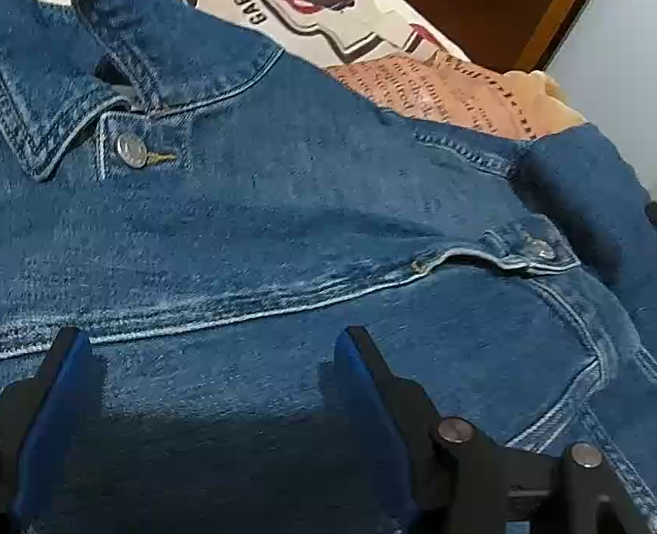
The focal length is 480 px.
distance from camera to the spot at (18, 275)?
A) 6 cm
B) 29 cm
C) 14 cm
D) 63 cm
C) 14 cm
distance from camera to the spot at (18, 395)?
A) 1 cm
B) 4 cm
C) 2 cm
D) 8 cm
D) 8 cm
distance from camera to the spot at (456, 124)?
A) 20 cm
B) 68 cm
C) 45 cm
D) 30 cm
D) 30 cm
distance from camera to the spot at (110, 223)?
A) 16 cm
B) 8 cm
A) 16 cm
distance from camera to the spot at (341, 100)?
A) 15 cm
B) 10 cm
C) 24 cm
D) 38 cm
C) 24 cm
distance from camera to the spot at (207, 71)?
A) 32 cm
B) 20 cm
B) 20 cm
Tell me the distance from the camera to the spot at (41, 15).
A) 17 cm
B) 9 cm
A) 17 cm
